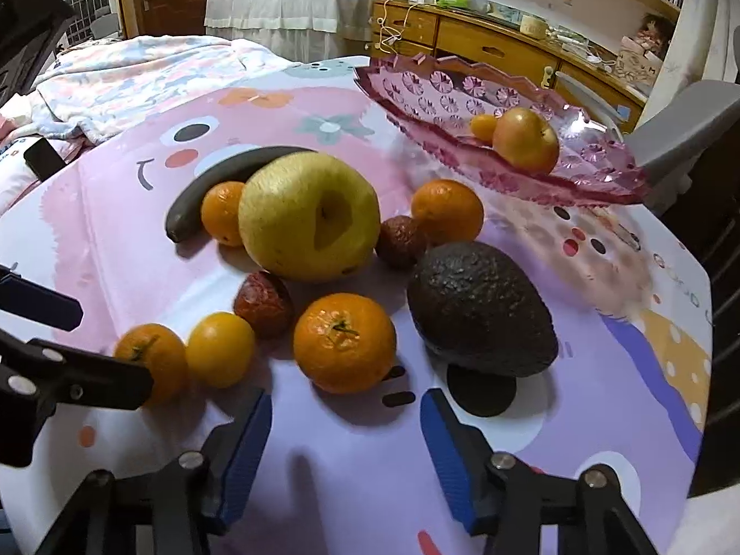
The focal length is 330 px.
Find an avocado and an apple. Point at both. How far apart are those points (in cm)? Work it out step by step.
Avocado: at (479, 312), depth ≈ 12.7 cm
Apple: at (309, 216), depth ≈ 13.9 cm
Difference across the image ≈ 8.1 cm
Depth difference = 13.9 - 12.7 = 1.2 cm
Distance = √(difference across the image² + depth difference²) = √(8.1² + 1.2²) = 8.2 cm
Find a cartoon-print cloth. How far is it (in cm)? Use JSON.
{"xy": [345, 544], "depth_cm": 11.5}
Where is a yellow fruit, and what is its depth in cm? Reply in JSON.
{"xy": [222, 340], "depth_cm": 13.6}
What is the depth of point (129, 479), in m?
0.07
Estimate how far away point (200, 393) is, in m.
0.15
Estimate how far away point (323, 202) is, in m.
0.14
